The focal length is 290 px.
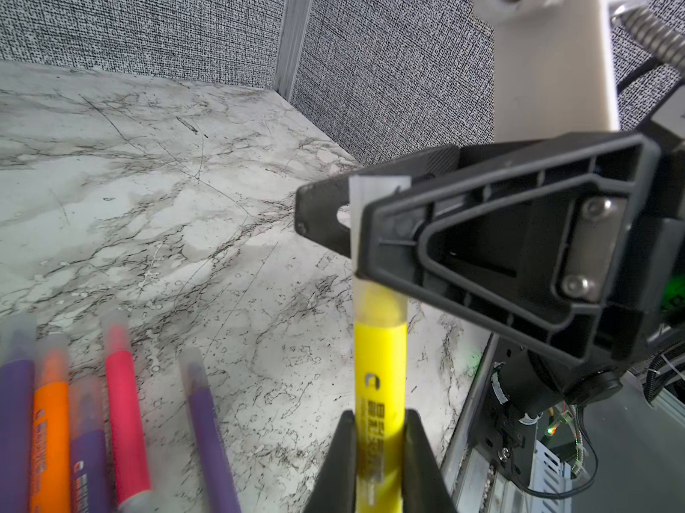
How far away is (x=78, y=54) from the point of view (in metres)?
0.508

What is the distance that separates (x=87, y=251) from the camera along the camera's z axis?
28.9 centimetres

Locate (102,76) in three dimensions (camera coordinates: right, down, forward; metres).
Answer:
(-0.359, -0.256, 0.489)

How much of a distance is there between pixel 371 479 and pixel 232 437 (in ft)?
0.623

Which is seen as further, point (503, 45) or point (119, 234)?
point (119, 234)

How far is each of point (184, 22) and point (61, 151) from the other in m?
0.370

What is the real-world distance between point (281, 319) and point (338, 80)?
0.599 metres

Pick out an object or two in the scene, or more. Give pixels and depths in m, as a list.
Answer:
- yellow pen [380, 378]: 0.072 m

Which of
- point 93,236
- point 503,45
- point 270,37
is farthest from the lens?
point 270,37

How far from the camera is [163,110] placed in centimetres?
49.0

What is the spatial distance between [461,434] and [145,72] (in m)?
0.744

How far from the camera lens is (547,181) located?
0.231ft

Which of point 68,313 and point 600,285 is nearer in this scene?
point 600,285

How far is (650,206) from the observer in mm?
77

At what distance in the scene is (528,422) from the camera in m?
0.312

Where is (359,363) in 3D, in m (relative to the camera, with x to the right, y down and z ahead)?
(0.005, 0.026, 0.074)

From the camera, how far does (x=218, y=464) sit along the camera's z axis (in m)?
0.204

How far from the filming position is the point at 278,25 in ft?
2.300
